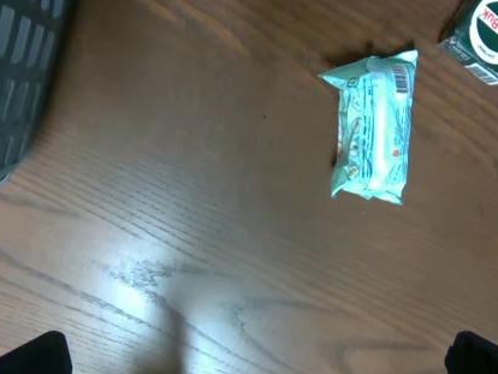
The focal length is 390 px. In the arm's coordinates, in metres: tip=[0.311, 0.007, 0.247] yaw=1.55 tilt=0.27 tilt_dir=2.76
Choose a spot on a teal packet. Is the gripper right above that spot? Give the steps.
Teal packet: at (374, 82)
Going straight down, the gripper lands at: (225, 197)
Gap right in the picture ~ 0.113 m
Gap up in the picture ~ 0.095 m
Picture right, in the arm's axes = (cos(yaw), sin(yaw)) = (cos(1.55), sin(1.55)) = (0.021, 1.000)
Picture up, in the arm's axes = (-sin(yaw), cos(yaw)) = (-1.000, 0.021)
Move = gap right * picture right + gap up * picture up = 0.113 * (0.021, 1.000) + 0.095 * (-1.000, 0.021) = (-0.093, 0.115) m
Goal = tip + move = (0.311, 0.007) + (-0.093, 0.115) = (0.218, 0.122) m
Distance to move = sqrt((-0.093)**2 + 0.115**2) = 0.148 m
Lined up (within 0.02 m)? 0.148 >= 0.02, so no
